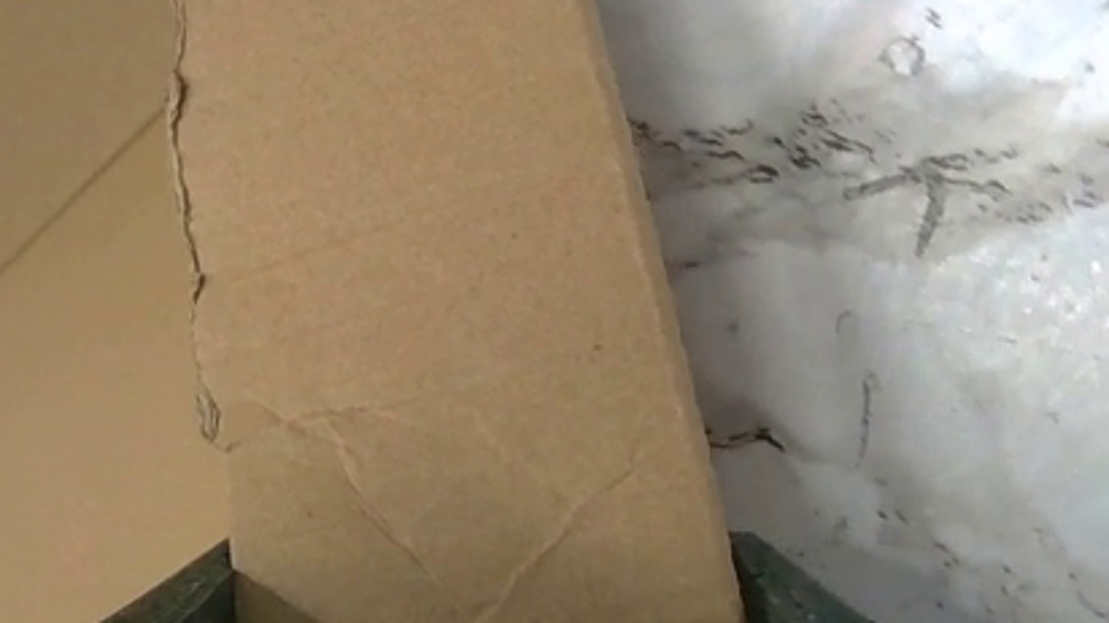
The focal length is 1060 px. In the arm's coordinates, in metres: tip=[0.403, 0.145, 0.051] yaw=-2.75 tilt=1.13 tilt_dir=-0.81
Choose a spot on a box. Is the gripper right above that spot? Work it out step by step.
Box: at (195, 144)
Going straight down, the gripper lands at: (501, 558)
Offset right in the picture ≈ -0.028 m
Offset up in the picture ≈ 0.058 m
Picture right, in the arm's axes = (cos(yaw), sin(yaw)) = (cos(-2.75), sin(-2.75)) = (-0.924, -0.382)
Picture up, in the arm's axes = (-sin(yaw), cos(yaw)) = (0.382, -0.924)
Move = offset right × picture right + offset up × picture up = -0.028 × (-0.924, -0.382) + 0.058 × (0.382, -0.924) = (0.048, -0.043) m
New position = tip + move = (0.403, 0.145) + (0.048, -0.043) = (0.451, 0.102) m
Distance to move = √(0.048² + (-0.043)²) = 0.064 m
Lined up (within 0.02 m)? 0.064 ≥ 0.02, so no
